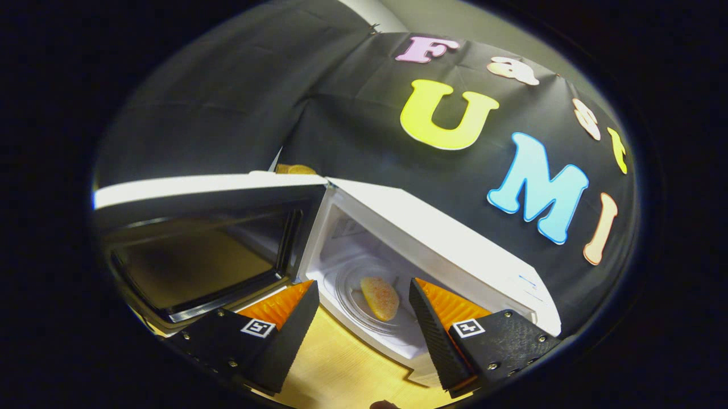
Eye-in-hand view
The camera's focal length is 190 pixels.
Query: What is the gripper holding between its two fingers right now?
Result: Nothing, it isn't gripping anything
Query: does point (x=318, y=265) sit further than 5 inches away from the lens
Reply YES or NO.
Result: YES
Query: For the turntable at (x=352, y=301) and the microwave at (x=432, y=238), whose distance to the camera is larger?
Result: the turntable
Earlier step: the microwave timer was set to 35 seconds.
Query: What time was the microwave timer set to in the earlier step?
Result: 35 seconds
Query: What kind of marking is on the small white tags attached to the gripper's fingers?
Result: Black-and-white square marker patterns
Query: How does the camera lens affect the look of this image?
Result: It gives a curved fisheye view with dark, nearly black areas around the edges.
Query: Of point (x=298, y=105) and point (x=321, y=218), which is a longer way from the camera?
Result: point (x=298, y=105)
Query: Point (x=442, y=87) is how far from the camera in inches? Roughly is fine.
Result: 19 inches
